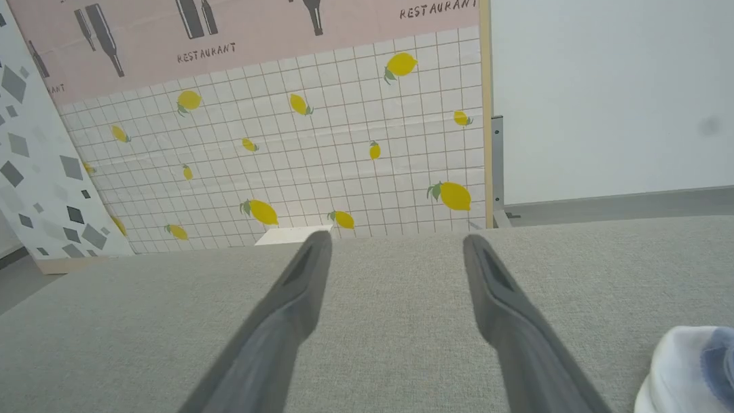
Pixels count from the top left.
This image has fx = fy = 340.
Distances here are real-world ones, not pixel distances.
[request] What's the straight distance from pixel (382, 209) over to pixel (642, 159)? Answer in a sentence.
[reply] The distance is about 71.7 cm.
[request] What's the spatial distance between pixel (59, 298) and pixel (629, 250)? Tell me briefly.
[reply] About 68.9 cm.
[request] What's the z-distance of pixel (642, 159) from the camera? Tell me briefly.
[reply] Close to 85.5 cm.
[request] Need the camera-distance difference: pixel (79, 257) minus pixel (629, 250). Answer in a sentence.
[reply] Pixel (79, 257) sits 90.6 cm further back.
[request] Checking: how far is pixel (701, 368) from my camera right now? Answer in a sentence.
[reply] That's 19.4 cm.
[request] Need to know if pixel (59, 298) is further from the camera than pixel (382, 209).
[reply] no
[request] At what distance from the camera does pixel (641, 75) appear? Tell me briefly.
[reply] Somewhere near 77.8 cm.
